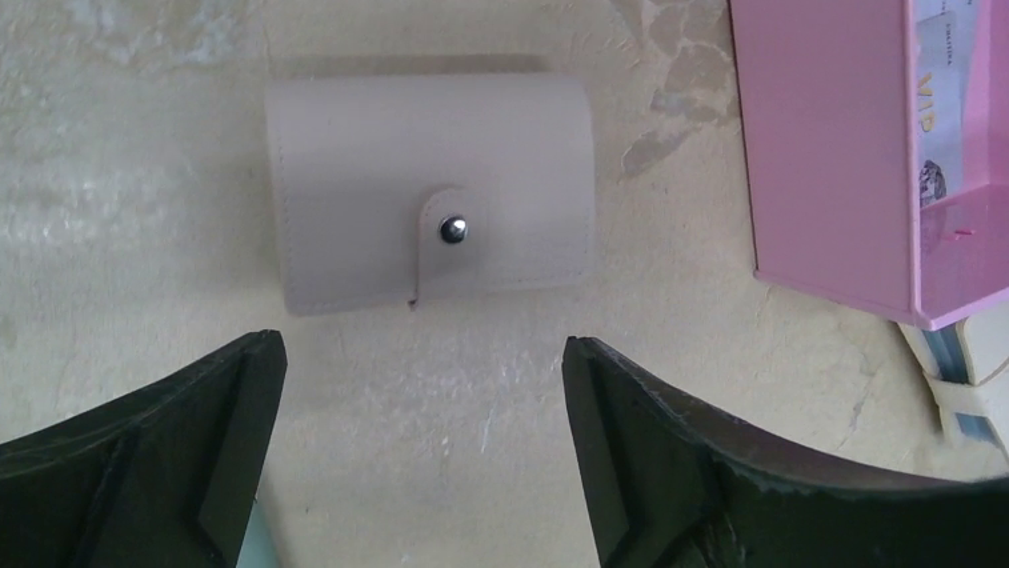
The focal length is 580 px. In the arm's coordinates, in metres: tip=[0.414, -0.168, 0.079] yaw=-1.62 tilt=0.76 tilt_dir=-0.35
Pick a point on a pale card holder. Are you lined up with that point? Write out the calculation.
Pale card holder: pixel (409, 154)
Spot straight below the gripper: (396, 314)
Offset right in the image ≈ 0.003 m
Offset up in the image ≈ 0.050 m
Image right, in the arm's axes = (cos(yaw), sin(yaw)) = (cos(-1.62), sin(-1.62)) = (-0.049, -0.999)
Image up, in the arm's axes = (-sin(yaw), cos(yaw)) = (0.999, -0.049)
Move = offset right × image right + offset up × image up = 0.003 × (-0.049, -0.999) + 0.050 × (0.999, -0.049) = (0.050, -0.005) m
Target = tip + move = (0.414, -0.168) + (0.050, -0.005) = (0.464, -0.173) m
Length of the move = √(0.050² + (-0.005)²) = 0.050 m
Lined up (within 0.02 m)? 0.050 ≥ 0.02, so no
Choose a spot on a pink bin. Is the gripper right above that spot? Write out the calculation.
Pink bin: pixel (893, 258)
Spot straight below the gripper: (396, 314)
Offset right in the image ≈ 0.163 m
Offset up in the image ≈ 0.018 m
Image right, in the arm's axes = (cos(yaw), sin(yaw)) = (cos(-1.62), sin(-1.62)) = (-0.049, -0.999)
Image up, in the arm's axes = (-sin(yaw), cos(yaw)) = (0.999, -0.049)
Move = offset right × image right + offset up × image up = 0.163 × (-0.049, -0.999) + 0.018 × (0.999, -0.049) = (0.010, -0.164) m
Target = tip + move = (0.414, -0.168) + (0.010, -0.164) = (0.424, -0.332) m
Length of the move = √(0.010² + (-0.164)²) = 0.164 m
Lined up (within 0.02 m)? 0.164 ≥ 0.02, so no
